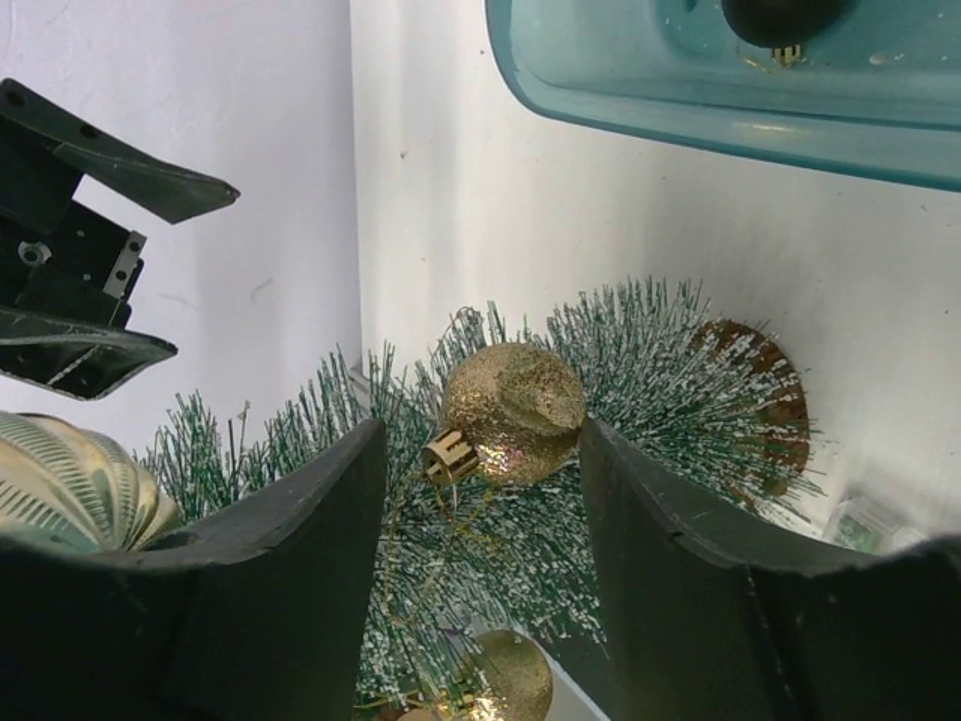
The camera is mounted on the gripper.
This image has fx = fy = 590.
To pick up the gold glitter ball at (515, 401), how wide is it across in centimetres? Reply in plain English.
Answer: roughly 3.3 cm
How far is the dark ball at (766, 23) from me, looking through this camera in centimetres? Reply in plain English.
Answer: 21.9 cm or so.
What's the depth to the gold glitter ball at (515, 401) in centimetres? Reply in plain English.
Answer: 14.5 cm, roughly.
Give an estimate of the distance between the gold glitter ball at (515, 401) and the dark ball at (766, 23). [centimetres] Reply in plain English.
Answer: Close to 18.5 cm.
